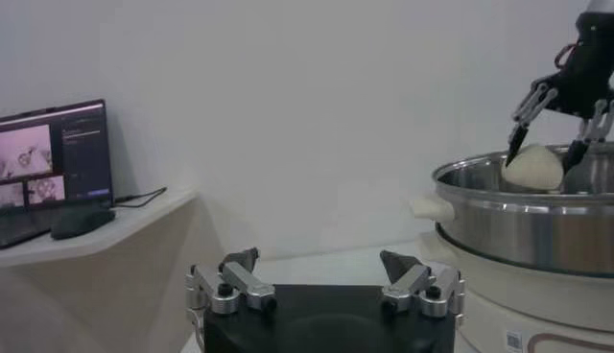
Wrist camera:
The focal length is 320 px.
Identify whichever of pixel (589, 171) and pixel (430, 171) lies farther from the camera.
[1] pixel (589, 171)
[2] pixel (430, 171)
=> 2
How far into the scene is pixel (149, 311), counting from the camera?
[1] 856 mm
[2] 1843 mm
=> 1
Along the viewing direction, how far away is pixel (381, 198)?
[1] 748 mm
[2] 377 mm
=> 1
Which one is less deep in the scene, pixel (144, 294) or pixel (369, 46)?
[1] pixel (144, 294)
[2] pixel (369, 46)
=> 2
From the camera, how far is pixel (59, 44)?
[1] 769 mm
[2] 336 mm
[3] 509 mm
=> 1
